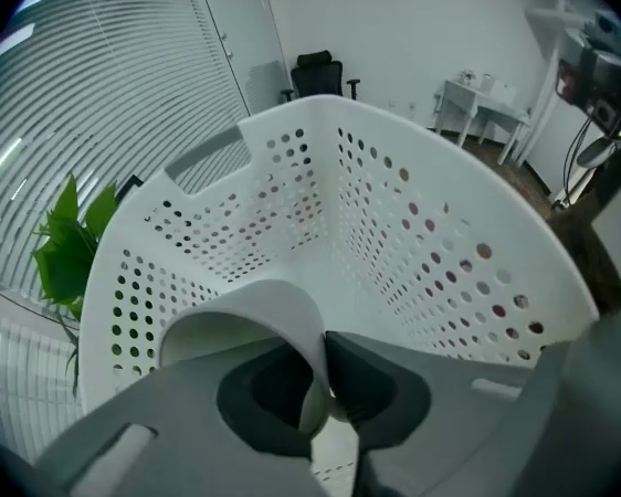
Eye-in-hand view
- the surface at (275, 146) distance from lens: 16.0cm
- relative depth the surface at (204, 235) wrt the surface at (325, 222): -5.7cm
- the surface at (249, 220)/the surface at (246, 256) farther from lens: the surface at (246, 256)
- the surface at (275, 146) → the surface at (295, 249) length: 16.0cm
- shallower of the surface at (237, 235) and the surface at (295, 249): the surface at (237, 235)
